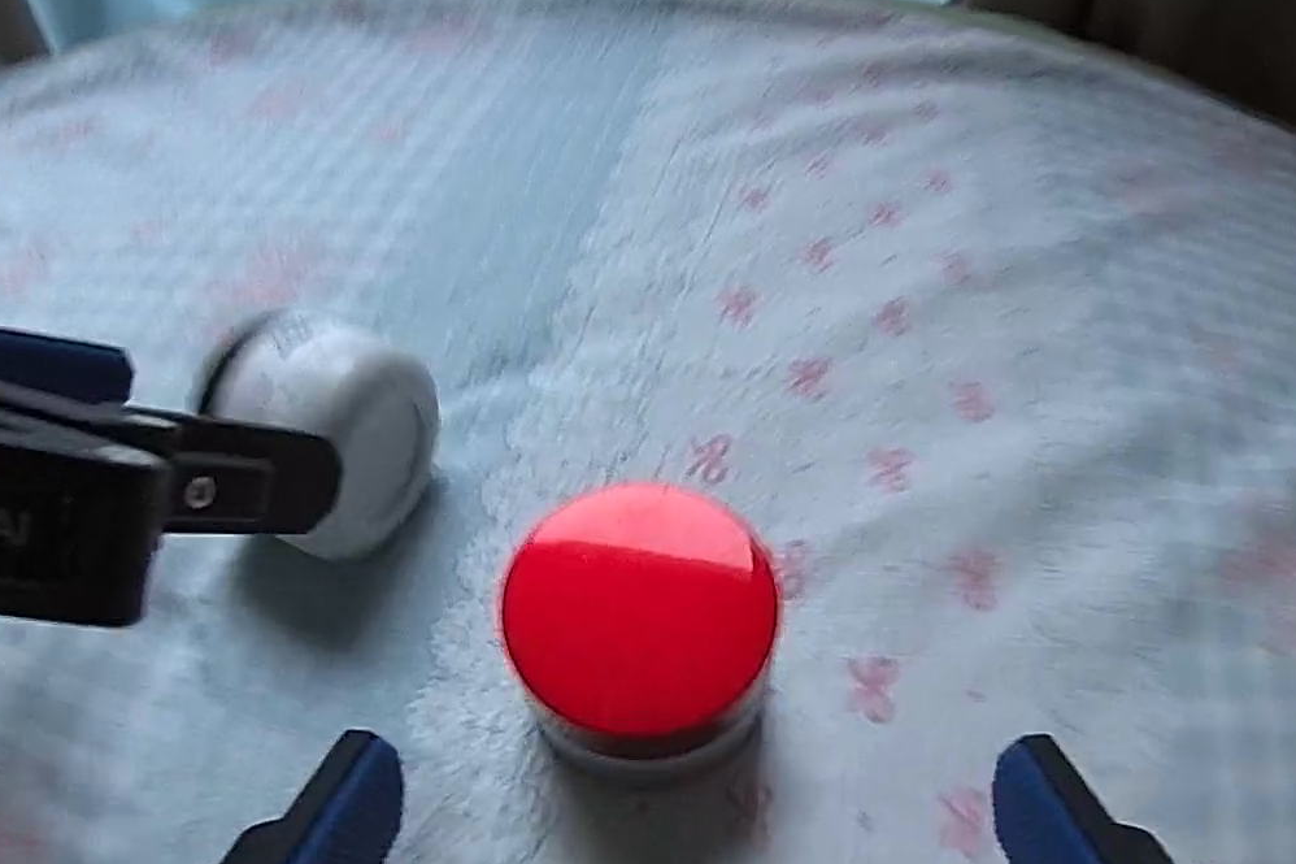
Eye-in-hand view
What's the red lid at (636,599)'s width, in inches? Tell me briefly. Width-wise, the red lid at (636,599) comes in at 2.0 inches.
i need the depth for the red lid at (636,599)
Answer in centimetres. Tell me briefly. The depth of the red lid at (636,599) is 14.8 centimetres.
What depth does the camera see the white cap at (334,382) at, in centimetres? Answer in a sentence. From the viewpoint of this photo, the white cap at (334,382) is 16.3 centimetres away.
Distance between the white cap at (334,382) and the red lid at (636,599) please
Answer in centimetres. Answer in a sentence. The distance of the white cap at (334,382) from the red lid at (636,599) is about 8.4 centimetres.
